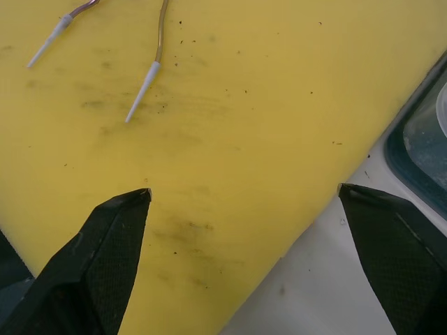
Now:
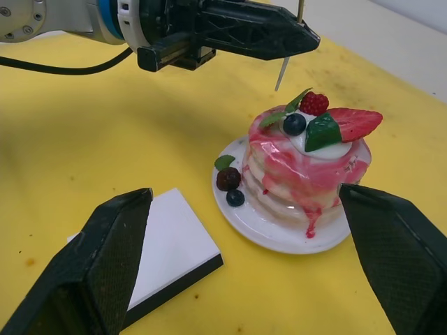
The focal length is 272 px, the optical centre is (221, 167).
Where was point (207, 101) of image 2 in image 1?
out of view
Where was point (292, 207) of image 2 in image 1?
out of view
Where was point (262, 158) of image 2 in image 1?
out of view
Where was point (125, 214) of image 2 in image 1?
on the gripper
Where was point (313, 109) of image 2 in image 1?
out of view
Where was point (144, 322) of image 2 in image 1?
out of view
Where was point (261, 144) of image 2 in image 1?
out of view
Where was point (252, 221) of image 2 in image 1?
out of view
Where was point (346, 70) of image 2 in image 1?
out of view
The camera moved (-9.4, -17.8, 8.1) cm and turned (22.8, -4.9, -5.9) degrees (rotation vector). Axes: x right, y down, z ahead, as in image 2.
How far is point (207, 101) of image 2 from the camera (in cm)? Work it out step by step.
In image 1: out of view, so can't triangulate
Estimated depth ≈ 30.4 cm
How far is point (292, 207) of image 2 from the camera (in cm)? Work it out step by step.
In image 1: out of view, so can't triangulate
Estimated depth ≈ 18.5 cm
